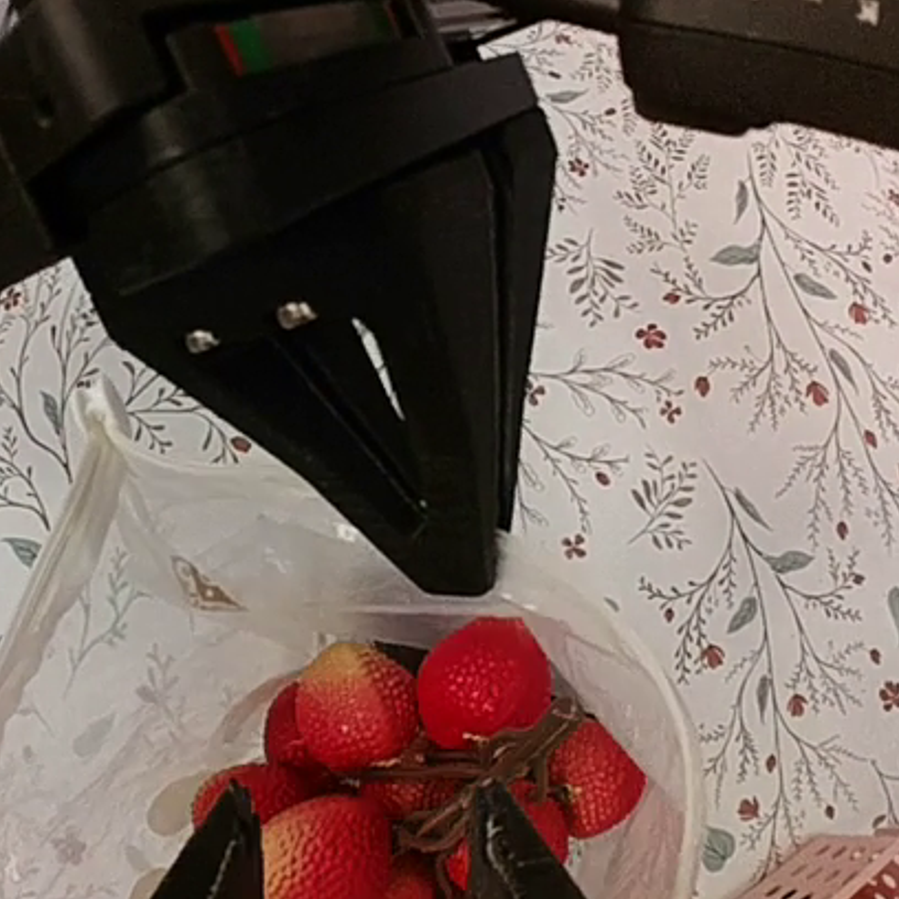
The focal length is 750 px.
[request] How far to the side of the end effector does the larger red fruit at <483, 684> lie? Give it in m. Round it. Format: JSON Use signs: + is right.
[reply] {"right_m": 0.03}
[request] Estimate the distance between the camera and the larger red fruit at <483, 684>. Give it in m. Round it. Format: JSON
[reply] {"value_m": 0.18}
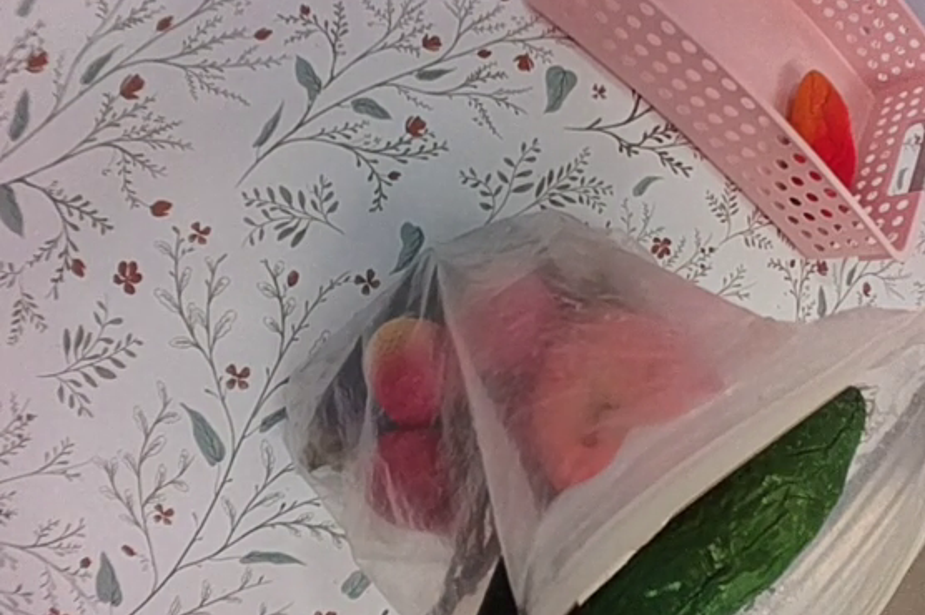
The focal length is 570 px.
[request] How far to the side of the end effector does the food at <819, 117> lie? Give it in m. Round it. Format: JSON Use signs: + is right.
[reply] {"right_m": 0.20}
[request] Estimate the distance between the camera and the larger red fruit at <416, 378>. Give it in m. Round it. Format: JSON
[reply] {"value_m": 0.19}
